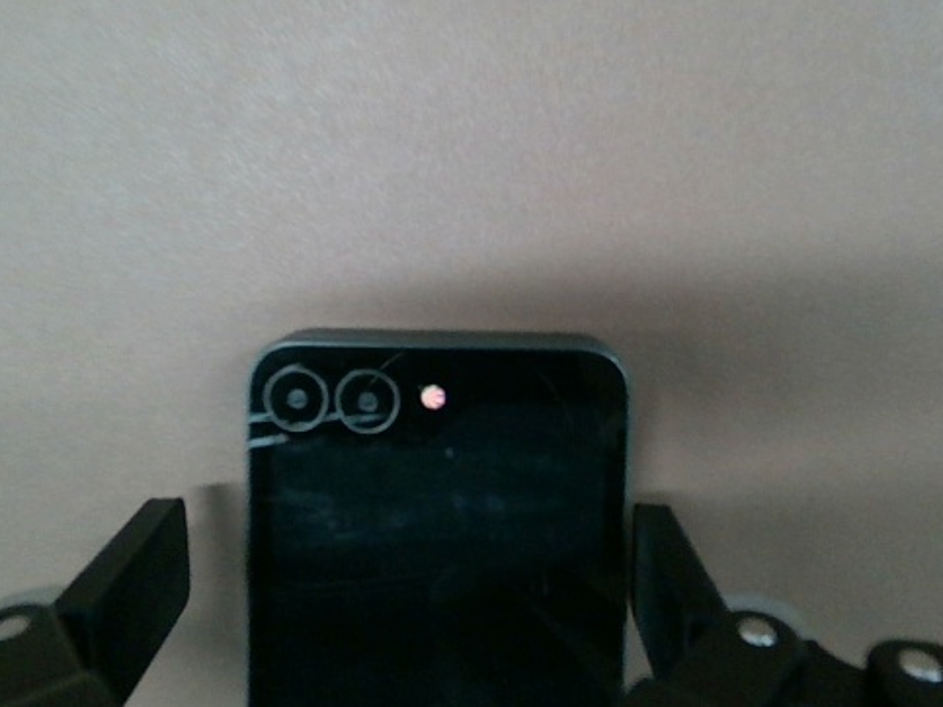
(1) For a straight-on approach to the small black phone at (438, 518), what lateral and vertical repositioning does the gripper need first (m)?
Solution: Correction is 0.005 metres to the right and 0.011 metres up.
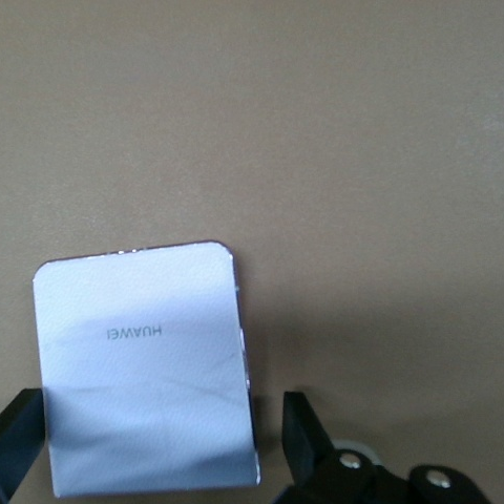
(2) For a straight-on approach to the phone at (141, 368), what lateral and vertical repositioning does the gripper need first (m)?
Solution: Correction is 0.008 metres to the left and 0.022 metres up.
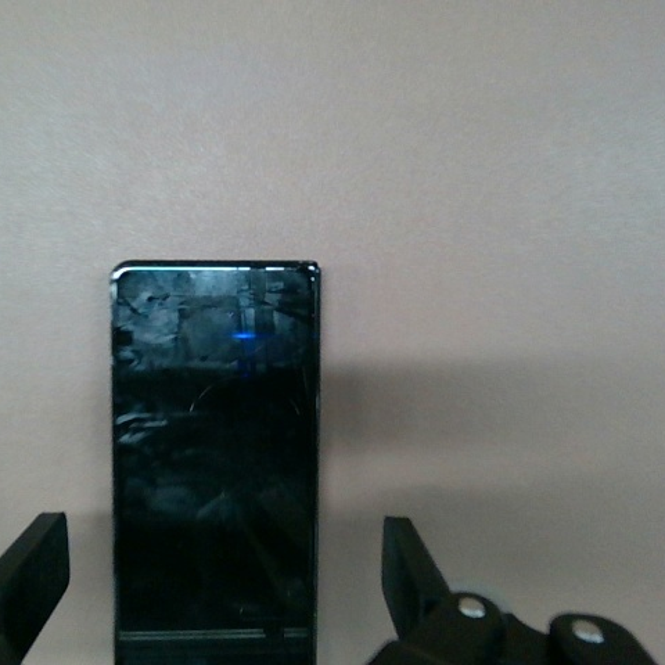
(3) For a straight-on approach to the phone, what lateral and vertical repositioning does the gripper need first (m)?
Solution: Correction is 0.006 metres to the left and 0.016 metres up.
